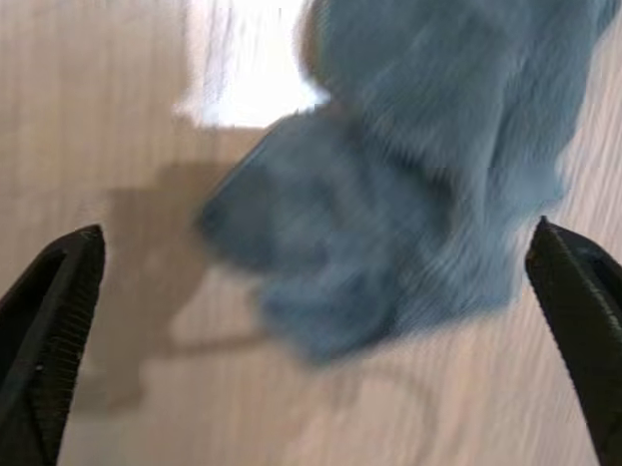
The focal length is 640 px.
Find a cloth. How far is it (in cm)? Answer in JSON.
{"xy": [426, 111], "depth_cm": 22.4}
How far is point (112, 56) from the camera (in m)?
0.255
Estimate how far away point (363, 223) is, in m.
0.253
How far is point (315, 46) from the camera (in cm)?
26.0
